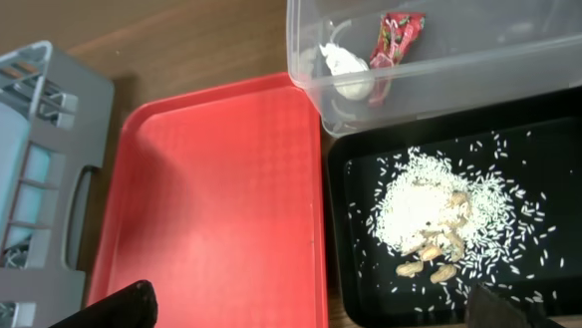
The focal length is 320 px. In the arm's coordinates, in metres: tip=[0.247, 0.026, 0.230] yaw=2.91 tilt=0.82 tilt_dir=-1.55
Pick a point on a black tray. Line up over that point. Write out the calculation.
Black tray: pixel (576, 151)
Where the gripper would land: (376, 298)
Gap right in the picture ≈ 0.198 m
Gap up in the picture ≈ 0.133 m
Picture right, in the arm's axes = (cos(yaw), sin(yaw)) = (cos(2.91), sin(2.91)) = (-0.973, 0.230)
Picture up, in the arm's axes = (-sin(yaw), cos(yaw)) = (-0.230, -0.973)
Move = gap right × picture right + gap up × picture up = 0.198 × (-0.973, 0.230) + 0.133 × (-0.230, -0.973) = (-0.223, -0.084) m
Goal = tip + move = (0.247, 0.026) + (-0.223, -0.084) = (0.024, -0.058) m
Length of the move = √((-0.223)² + (-0.084)²) = 0.238 m
Lined up before the move (within 0.02 m)? 0.238 ≥ 0.02, so no
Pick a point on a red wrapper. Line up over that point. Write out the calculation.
Red wrapper: pixel (401, 24)
Where the gripper would land: (376, 298)
Gap right in the picture ≈ 0.051 m
Gap up in the picture ≈ 0.312 m
Picture right, in the arm's axes = (cos(yaw), sin(yaw)) = (cos(2.91), sin(2.91)) = (-0.973, 0.230)
Picture up, in the arm's axes = (-sin(yaw), cos(yaw)) = (-0.230, -0.973)
Move = gap right × picture right + gap up × picture up = 0.051 × (-0.973, 0.230) + 0.312 × (-0.230, -0.973) = (-0.121, -0.292) m
Goal = tip + move = (0.247, 0.026) + (-0.121, -0.292) = (0.126, -0.266) m
Length of the move = √((-0.121)² + (-0.292)²) = 0.316 m
Lined up before the move (within 0.02 m)? 0.316 ≥ 0.02, so no
